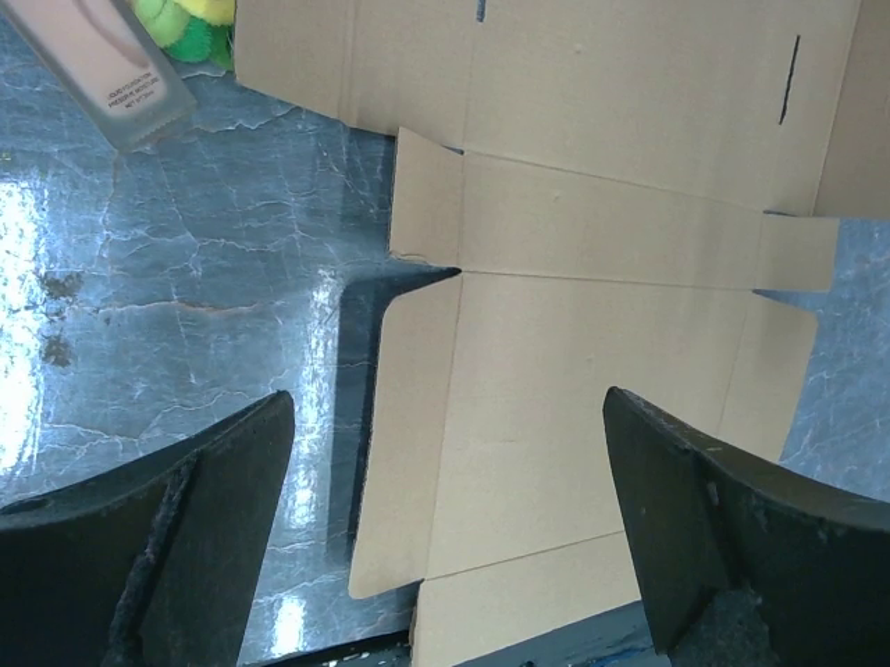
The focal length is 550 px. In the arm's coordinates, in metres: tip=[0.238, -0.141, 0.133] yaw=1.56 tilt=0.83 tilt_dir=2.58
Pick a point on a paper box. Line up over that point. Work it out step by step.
Paper box: at (598, 348)
Going straight down, the gripper lands at: (319, 330)
Error right in the picture ≈ 0.177 m
Error up in the picture ≈ -0.029 m
Picture right, in the arm's axes = (cos(yaw), sin(yaw)) = (cos(1.56), sin(1.56)) = (0.011, 1.000)
Picture up, in the arm's axes = (-sin(yaw), cos(yaw)) = (-1.000, 0.011)
Move = error right * picture right + error up * picture up = 0.177 * (0.011, 1.000) + (-0.029) * (-1.000, 0.011) = (0.031, 0.177) m
Target = tip + move = (0.238, -0.141) + (0.031, 0.177) = (0.269, 0.036) m
Length of the move = sqrt(0.031^2 + 0.177^2) = 0.180 m
Lined up before the move (within 0.02 m)? 0.180 >= 0.02, so no
